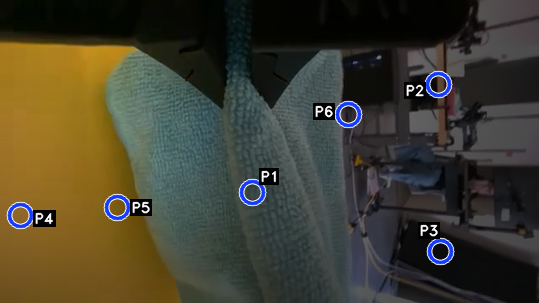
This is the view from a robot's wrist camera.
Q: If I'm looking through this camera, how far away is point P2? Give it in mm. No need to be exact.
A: 2246 millimeters
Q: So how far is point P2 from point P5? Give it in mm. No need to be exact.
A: 2650 millimeters
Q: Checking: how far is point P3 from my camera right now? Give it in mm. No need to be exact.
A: 3744 millimeters
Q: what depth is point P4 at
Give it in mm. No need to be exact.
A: 104 millimeters
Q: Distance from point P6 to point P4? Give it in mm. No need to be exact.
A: 2686 millimeters
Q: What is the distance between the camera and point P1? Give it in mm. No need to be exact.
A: 88 millimeters
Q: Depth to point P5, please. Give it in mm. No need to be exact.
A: 133 millimeters
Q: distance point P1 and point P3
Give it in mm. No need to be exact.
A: 4608 millimeters
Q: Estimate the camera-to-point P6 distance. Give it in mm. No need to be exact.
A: 2618 millimeters
